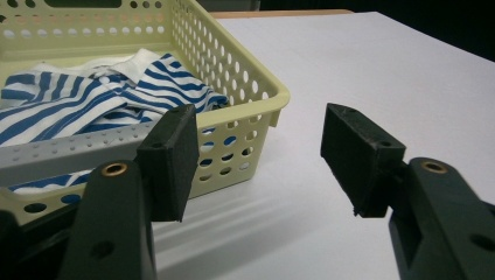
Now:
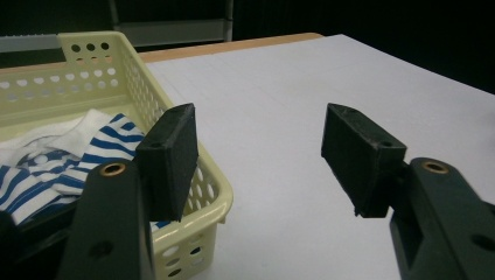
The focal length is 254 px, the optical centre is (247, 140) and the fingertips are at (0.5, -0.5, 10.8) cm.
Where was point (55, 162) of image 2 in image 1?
[115, 84]
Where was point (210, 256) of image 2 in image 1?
[255, 163]
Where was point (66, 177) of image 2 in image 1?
[128, 93]
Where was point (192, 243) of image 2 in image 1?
[246, 139]
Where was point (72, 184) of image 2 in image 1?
[134, 99]
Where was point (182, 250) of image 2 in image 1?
[238, 144]
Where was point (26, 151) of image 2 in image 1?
[92, 70]
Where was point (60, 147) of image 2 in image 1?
[120, 71]
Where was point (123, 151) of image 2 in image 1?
[172, 82]
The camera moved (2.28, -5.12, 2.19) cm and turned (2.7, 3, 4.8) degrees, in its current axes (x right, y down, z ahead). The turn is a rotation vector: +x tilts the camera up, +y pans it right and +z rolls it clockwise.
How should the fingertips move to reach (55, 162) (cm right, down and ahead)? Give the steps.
In image 1: (115, 84)
Lens distortion: small
Without the rotation = (115, 84) rotated by (-2.7, -3, -4.8) degrees = (95, 107)
Parallax in y = 107 − 162 = -55 px
Pixels from centre = 107 − 140 = -33 px
Depth = (focal length × move down − pixels from centre × move ahead) / parallax = (254 × (-5.12) − (-33) × 2.19) / (-55) = (-1300.48 − (-72.27)) / (-55) = -1228.21 / (-55) = 22.3 cm
Right of the camera ≈ -17.0 cm
Down from the camera ≈ 2.0 cm
From the fingertips = (right, down, depth) − fingertips = (-17.0, 2.0, 22.3) − (0.5, -0.5, 10.8) = (-17.5, 2.5, 11.5) cm
Between the fingers? no
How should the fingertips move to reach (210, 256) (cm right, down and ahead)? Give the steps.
In image 1: (255, 163)
Lens distortion: small
Without the rotation = (255, 163) rotated by (-2.7, -3, -4.8) degrees = (244, 175)
Parallax in y = 175 − 256 = -81 px
Pixels from centre = 175 − 140 = 35 px
Depth = (focal length × move down − pixels from centre × move ahead) / parallax = (254 × (-5.12) − 35 × 2.19) / (-81) = (-1300.48 − 76.65) / (-81) = -1377.13 / (-81) = 17.0 cm
Right of the camera = (x − centre x) × depth / focal length = (210 − 247) × 17.0 / 254 = -2.5 cm
Down from the camera = (y − centre y) × depth / focal length = (256 − 140) × 17.0 / 254 = 7.8 cm
From the fingertips = (right, down, depth) − fingertips = (-2.5, 7.8, 17.0) − (0.5, -0.5, 10.8) = (-3.0, 8.3, 6.2) cm
Between the fingers? no
